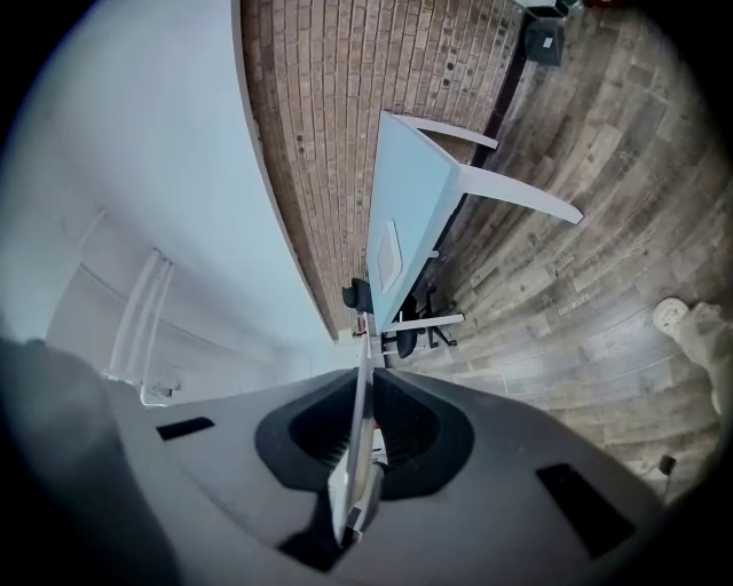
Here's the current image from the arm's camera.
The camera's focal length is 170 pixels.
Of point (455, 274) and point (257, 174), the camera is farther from point (455, 274).
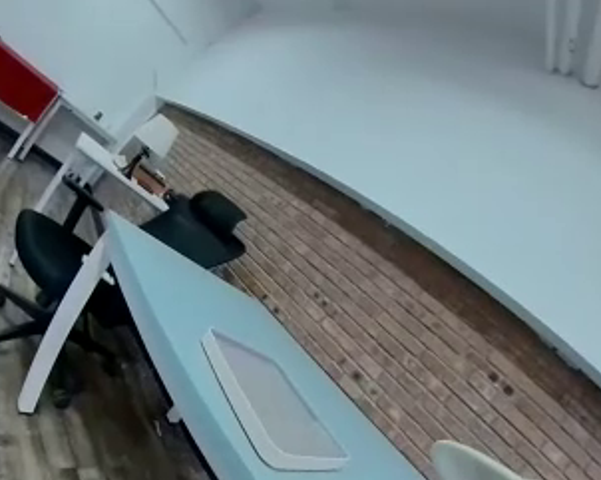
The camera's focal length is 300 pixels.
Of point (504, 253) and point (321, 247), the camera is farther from point (321, 247).
